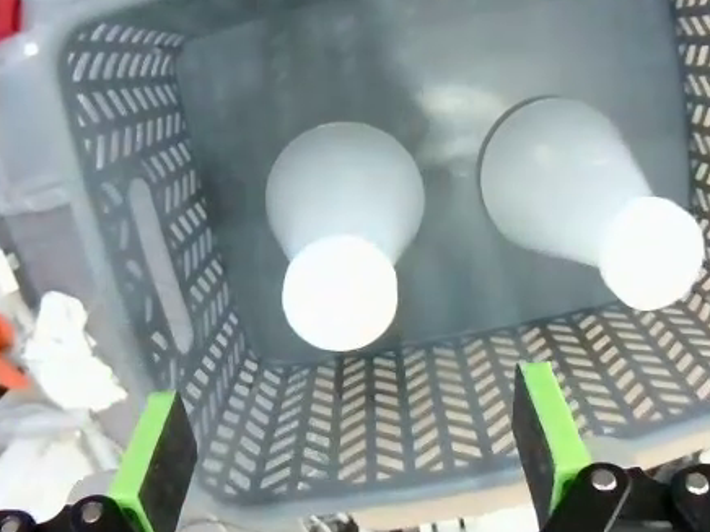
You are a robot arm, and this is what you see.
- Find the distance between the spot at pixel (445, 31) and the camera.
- 290 mm
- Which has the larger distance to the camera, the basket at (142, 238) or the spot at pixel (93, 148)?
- the basket at (142, 238)
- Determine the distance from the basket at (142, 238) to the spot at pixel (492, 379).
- 192 mm
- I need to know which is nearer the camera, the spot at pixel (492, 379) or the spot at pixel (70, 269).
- the spot at pixel (492, 379)
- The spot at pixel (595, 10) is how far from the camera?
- 284 mm
